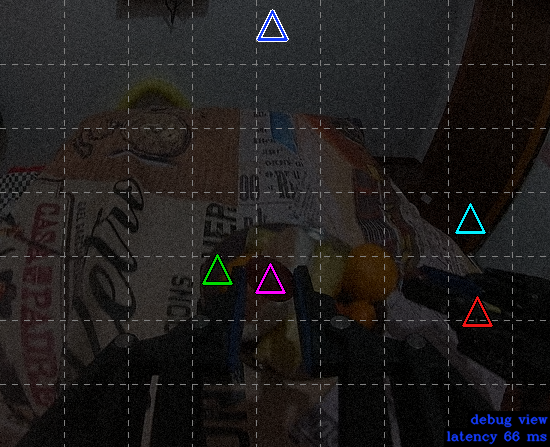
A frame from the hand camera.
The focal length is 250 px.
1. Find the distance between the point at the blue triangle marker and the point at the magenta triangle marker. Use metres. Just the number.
1.243
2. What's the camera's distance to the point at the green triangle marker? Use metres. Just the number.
0.241
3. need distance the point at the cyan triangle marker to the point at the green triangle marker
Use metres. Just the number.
2.092
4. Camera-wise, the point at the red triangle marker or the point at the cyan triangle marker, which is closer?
point at the red triangle marker
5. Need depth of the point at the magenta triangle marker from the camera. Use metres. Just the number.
0.116
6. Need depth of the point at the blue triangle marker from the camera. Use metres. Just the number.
0.917
